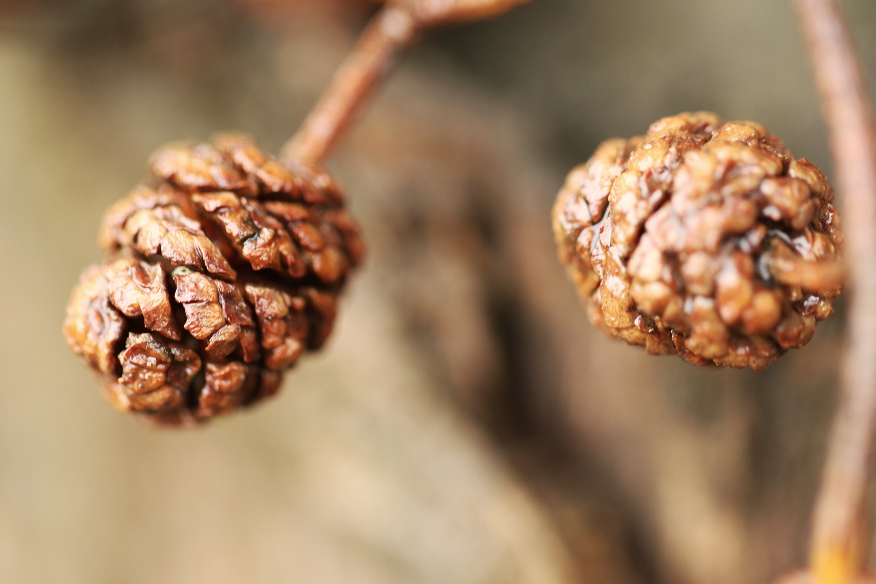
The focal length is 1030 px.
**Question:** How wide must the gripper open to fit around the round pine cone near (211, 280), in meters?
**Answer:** 0.014 m

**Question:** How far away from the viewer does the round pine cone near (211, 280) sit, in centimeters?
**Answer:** 4.5 cm

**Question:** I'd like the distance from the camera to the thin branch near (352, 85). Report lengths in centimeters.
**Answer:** 5.5 cm

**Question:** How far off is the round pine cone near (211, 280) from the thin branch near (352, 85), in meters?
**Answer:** 0.016 m

